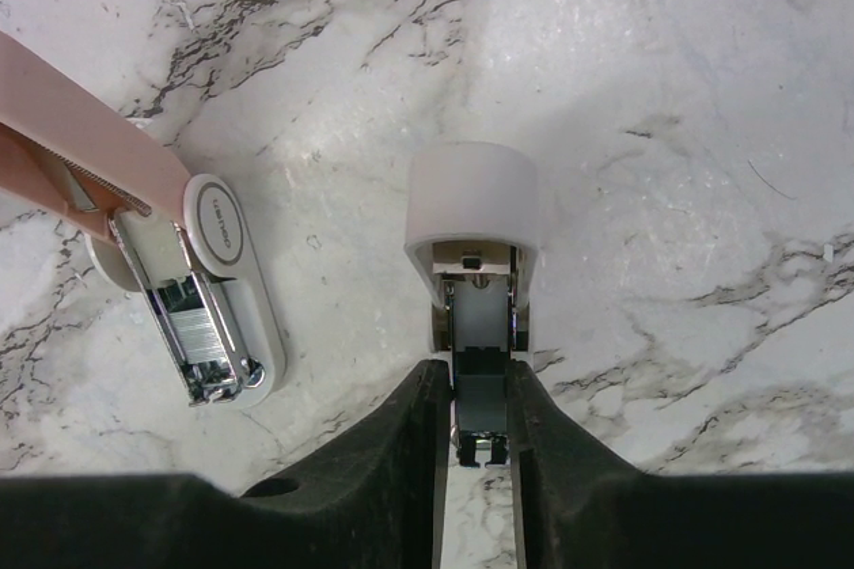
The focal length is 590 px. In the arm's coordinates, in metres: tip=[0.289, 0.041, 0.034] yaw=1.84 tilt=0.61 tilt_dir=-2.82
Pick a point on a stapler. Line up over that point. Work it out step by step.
Stapler: at (16, 128)
Spot straight below the gripper: (477, 371)
Offset right in the picture ~ -0.070 m
Offset up in the picture ~ 0.060 m
Picture right, in the arm's axes = (cos(yaw), sin(yaw)) = (cos(1.84), sin(1.84)) = (-0.266, 0.964)
Picture up, in the arm's axes = (-sin(yaw), cos(yaw)) = (-0.964, -0.266)
Move = offset right * picture right + offset up * picture up = -0.070 * (-0.266, 0.964) + 0.060 * (-0.964, -0.266) = (-0.039, -0.083) m
Goal = tip + move = (0.289, 0.041) + (-0.039, -0.083) = (0.250, -0.042) m
Distance to move = sqrt((-0.039)**2 + (-0.083)**2) = 0.092 m
Lined up before moving (within 0.02 m)? 0.092 >= 0.02, so no
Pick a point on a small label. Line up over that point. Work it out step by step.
Small label: at (220, 223)
Spot straight below the gripper: (477, 371)
Offset right in the picture ~ -0.064 m
Offset up in the picture ~ 0.037 m
Picture right, in the arm's axes = (cos(yaw), sin(yaw)) = (cos(1.84), sin(1.84)) = (-0.266, 0.964)
Picture up, in the arm's axes = (-sin(yaw), cos(yaw)) = (-0.964, -0.266)
Move = offset right * picture right + offset up * picture up = -0.064 * (-0.266, 0.964) + 0.037 * (-0.964, -0.266) = (-0.019, -0.072) m
Goal = tip + move = (0.289, 0.041) + (-0.019, -0.072) = (0.270, -0.031) m
Distance to move = sqrt((-0.019)**2 + (-0.072)**2) = 0.074 m
Lined up before moving (within 0.02 m)? 0.074 >= 0.02, so no
